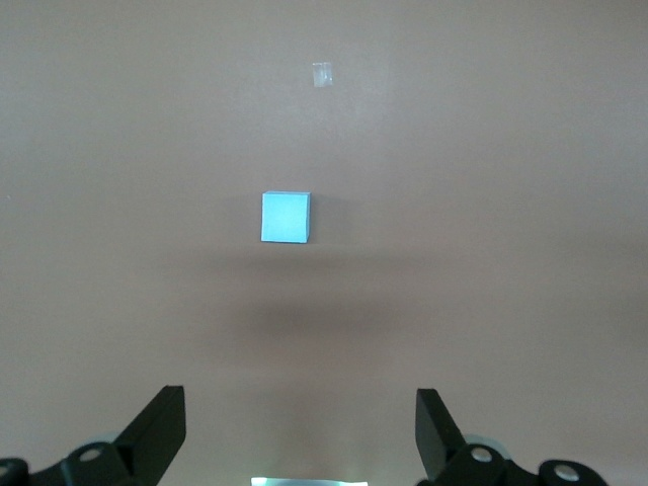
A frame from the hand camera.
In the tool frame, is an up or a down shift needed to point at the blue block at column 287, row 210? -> up
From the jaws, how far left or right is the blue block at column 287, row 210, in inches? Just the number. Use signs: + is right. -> -1.6
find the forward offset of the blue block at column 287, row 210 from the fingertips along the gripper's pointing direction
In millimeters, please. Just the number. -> 350
